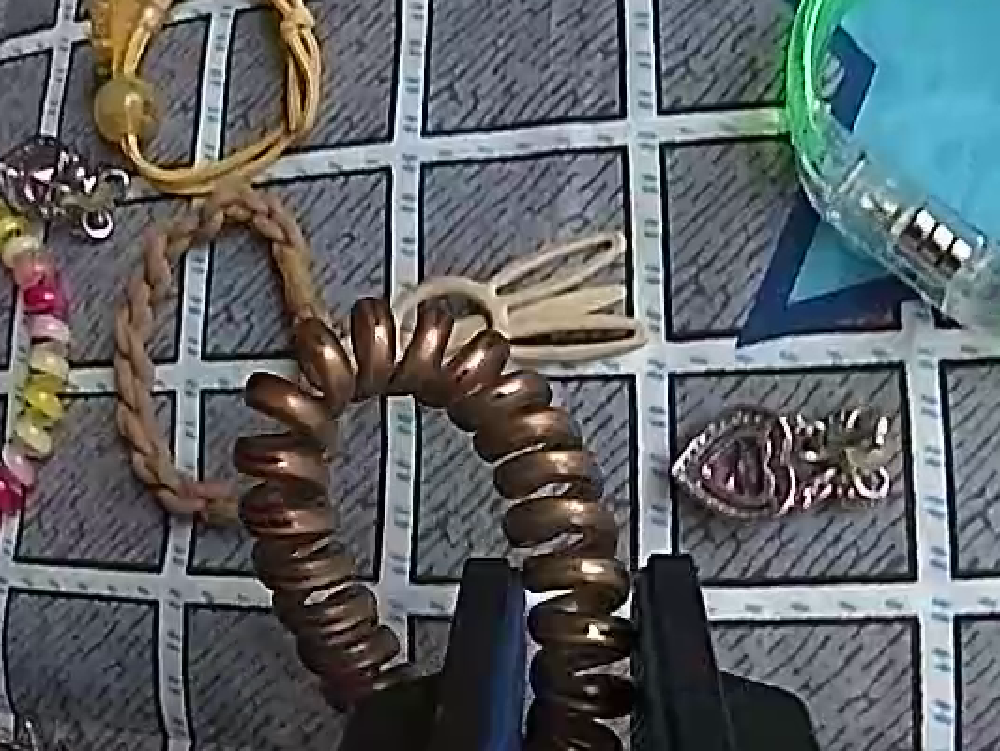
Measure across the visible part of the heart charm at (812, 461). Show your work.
Actual size ≈ 3.5 cm
Edge pixels: (672, 463), (899, 460)
Apparent size = sqrt((899 - 672)^2 + (463 - 460)^2) = 227 px
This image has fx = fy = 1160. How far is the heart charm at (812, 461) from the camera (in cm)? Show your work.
Distance = focal length * actual size / apparent size = 1160 * 3.5 / 227 = 17.9 cm
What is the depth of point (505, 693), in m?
0.093
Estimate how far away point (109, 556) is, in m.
0.201
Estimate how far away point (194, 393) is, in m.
0.206
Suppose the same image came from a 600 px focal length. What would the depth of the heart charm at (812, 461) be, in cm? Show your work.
Distance = focal length * actual size / apparent size = 600 * 3.5 / 227 = 9.3 cm
